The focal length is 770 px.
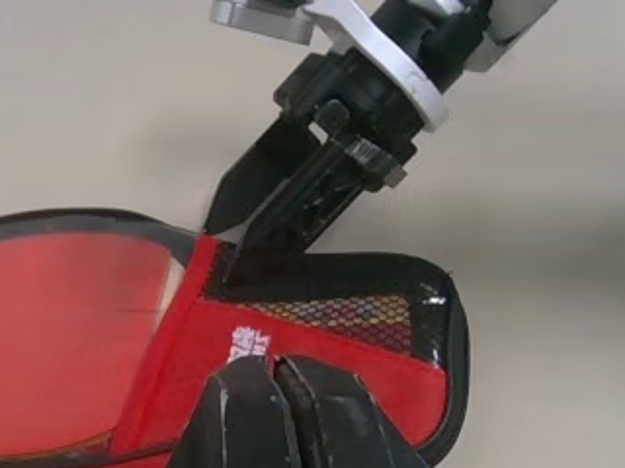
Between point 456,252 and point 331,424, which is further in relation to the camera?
point 456,252

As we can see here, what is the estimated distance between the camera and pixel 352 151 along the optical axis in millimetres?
339

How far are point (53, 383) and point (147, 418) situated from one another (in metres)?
0.049

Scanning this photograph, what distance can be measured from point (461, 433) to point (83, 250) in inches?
8.10

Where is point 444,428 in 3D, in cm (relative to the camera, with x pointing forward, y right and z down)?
(29.1, 4.9, 7.3)

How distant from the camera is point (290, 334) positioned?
32.7 cm

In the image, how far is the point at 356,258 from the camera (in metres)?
0.361

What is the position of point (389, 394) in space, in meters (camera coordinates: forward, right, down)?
(0.299, 0.030, 0.063)

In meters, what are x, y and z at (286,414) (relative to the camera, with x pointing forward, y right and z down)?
(0.077, -0.003, 0.018)

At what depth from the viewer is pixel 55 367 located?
322 millimetres

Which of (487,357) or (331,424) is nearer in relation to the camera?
(331,424)

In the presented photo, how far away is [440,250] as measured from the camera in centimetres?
38.1

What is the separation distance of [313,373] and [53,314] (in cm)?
28.9

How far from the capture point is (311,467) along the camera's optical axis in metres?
0.070

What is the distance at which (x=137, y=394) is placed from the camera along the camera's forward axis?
30.5 centimetres

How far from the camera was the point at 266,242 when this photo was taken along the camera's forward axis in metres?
0.353

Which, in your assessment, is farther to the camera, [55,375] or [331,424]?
[55,375]

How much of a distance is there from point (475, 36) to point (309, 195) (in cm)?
9.6

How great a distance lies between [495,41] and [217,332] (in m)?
0.181

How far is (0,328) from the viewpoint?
0.343m

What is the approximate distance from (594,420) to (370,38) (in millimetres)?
173
